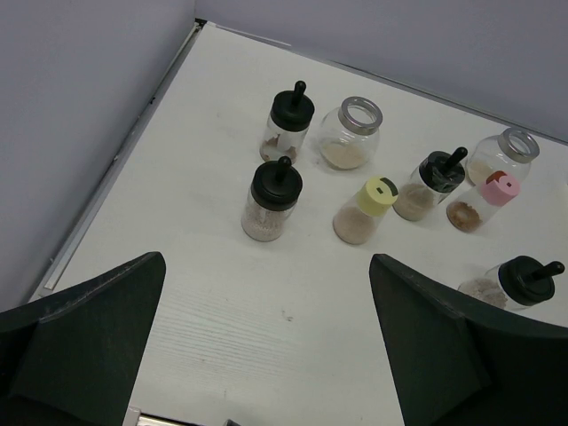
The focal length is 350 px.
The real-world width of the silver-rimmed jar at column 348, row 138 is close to 93 millimetres.
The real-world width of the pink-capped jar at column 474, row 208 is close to 52 millimetres.
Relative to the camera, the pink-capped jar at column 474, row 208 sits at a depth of 558 millimetres.
